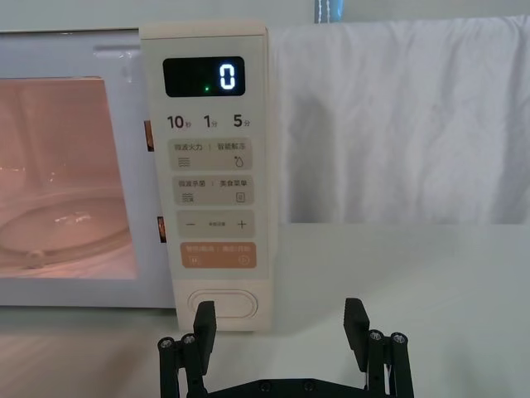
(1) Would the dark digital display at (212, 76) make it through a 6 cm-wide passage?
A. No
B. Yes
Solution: B.
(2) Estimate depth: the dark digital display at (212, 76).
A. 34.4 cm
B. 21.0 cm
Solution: B.
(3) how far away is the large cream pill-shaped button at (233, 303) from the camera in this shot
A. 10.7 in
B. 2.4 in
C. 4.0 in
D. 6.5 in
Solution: A.
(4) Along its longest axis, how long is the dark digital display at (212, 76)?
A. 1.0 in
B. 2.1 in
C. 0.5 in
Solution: B.
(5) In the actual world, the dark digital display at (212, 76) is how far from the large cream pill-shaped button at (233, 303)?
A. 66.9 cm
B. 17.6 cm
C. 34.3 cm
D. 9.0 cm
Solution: B.
